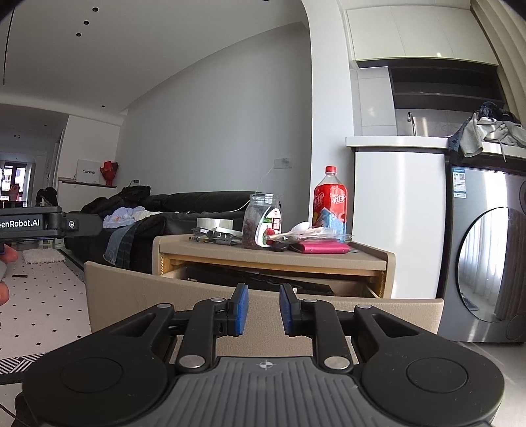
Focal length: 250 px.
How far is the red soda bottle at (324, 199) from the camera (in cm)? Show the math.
Actual span ≈ 8.8 cm
Edges: (313, 199), (347, 200)
Span in the image = sqrt((347 - 313)^2 + (200 - 199)^2) = 34 px
Distance from the camera = focal length * actual span / span in the image = 250 * 8.8 / 34 = 64.7 cm
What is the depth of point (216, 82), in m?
2.37
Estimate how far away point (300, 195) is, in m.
1.91
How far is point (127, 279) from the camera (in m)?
0.24
